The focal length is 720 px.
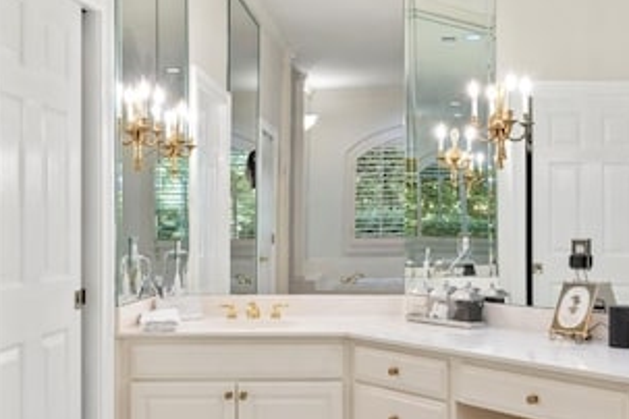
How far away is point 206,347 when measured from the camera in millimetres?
3147

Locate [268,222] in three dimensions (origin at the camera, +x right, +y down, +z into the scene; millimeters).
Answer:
(-222, 72, 3694)

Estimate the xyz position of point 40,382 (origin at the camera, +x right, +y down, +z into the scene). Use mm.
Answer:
(-937, 603, 2578)

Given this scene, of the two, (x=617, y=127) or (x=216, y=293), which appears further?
(x=216, y=293)

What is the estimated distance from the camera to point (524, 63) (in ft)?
10.2

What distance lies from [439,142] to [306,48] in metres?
0.87

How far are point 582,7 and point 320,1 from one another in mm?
1370

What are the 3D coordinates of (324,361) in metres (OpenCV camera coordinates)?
(0.05, 0.66, 3.10)

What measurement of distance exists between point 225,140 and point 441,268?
4.19ft

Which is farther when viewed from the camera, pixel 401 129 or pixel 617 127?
pixel 401 129

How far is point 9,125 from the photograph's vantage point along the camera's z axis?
2387 millimetres

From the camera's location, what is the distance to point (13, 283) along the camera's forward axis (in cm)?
239

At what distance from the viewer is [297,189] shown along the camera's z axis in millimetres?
3690

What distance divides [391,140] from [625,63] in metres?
1.20

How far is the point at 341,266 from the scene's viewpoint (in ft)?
11.9

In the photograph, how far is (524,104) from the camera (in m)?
3.09

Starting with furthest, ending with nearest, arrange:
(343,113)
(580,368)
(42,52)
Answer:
(343,113) > (42,52) > (580,368)

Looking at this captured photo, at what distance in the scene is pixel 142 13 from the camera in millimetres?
3444

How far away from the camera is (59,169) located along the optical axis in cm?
275

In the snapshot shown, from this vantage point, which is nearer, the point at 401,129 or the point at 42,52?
the point at 42,52

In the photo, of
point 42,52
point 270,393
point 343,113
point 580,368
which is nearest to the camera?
point 580,368

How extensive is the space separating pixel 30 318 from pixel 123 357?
734 millimetres

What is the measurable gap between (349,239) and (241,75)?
102cm
